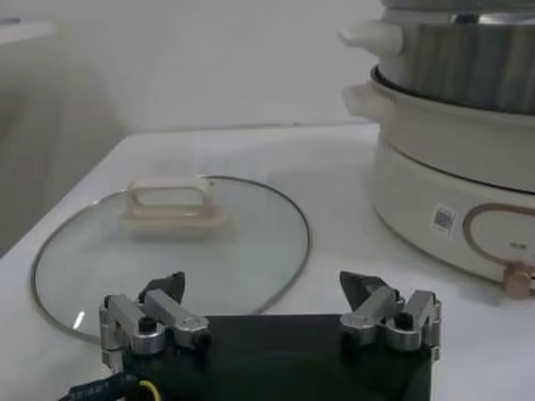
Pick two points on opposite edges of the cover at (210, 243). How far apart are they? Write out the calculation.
True size: about 28.5 cm
Edges: (31, 277), (308, 226)
Size in the image = sqrt((308 - 31)^2 + (277 - 226)^2) = 282 px
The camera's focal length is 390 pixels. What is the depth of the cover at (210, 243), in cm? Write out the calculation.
Distance = focal length * true size / size in the image = 390 * 28.5 / 282 = 39.4 cm
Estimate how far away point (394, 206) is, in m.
0.375
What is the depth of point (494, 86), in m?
0.258
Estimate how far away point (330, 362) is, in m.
0.143
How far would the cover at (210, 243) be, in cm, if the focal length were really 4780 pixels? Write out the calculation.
Distance = focal length * true size / size in the image = 4780 * 28.5 / 282 = 483.1 cm
